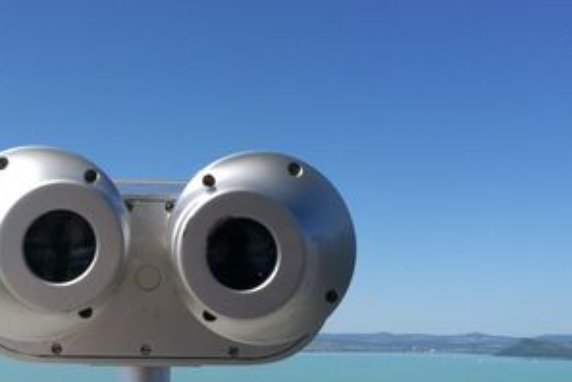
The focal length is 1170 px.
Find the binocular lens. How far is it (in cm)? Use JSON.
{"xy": [241, 253], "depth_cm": 98.8}
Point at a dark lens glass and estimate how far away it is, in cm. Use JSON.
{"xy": [58, 245], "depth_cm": 98.0}
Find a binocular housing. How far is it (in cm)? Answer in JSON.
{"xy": [147, 259], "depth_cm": 101.2}
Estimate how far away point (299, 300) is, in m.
0.982
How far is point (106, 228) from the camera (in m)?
0.964
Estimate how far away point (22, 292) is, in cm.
95.6
